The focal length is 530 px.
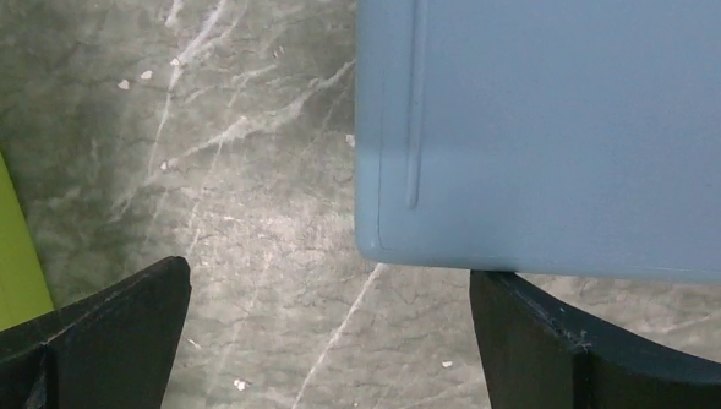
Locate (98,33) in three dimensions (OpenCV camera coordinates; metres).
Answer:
(-0.102, -0.067, 0.204)

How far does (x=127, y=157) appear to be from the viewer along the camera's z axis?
0.220 metres

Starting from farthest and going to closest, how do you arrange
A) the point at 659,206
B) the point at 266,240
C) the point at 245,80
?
the point at 266,240 → the point at 245,80 → the point at 659,206

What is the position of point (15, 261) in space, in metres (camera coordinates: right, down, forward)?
(-0.141, 0.023, 0.212)

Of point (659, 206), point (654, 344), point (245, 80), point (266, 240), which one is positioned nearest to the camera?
point (654, 344)

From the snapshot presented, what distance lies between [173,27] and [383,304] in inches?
5.52

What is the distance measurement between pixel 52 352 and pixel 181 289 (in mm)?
62

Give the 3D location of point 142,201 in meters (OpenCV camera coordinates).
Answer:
(-0.094, -0.001, 0.226)

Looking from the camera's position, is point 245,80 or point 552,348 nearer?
point 552,348

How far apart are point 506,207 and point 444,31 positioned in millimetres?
41

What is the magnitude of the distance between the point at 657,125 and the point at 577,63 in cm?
2.2

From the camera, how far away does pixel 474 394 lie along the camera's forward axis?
0.786ft

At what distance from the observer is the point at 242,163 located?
21.5 centimetres

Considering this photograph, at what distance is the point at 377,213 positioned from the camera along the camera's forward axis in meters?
0.125

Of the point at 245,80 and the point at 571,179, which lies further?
the point at 245,80

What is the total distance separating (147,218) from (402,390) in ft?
0.450

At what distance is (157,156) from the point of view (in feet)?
0.716

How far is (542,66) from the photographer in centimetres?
11.1

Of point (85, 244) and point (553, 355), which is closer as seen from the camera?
point (553, 355)

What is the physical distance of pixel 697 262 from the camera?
0.118m

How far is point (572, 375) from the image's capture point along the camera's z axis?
0.082m

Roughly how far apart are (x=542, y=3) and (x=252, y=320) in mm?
182

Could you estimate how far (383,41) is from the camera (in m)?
0.114
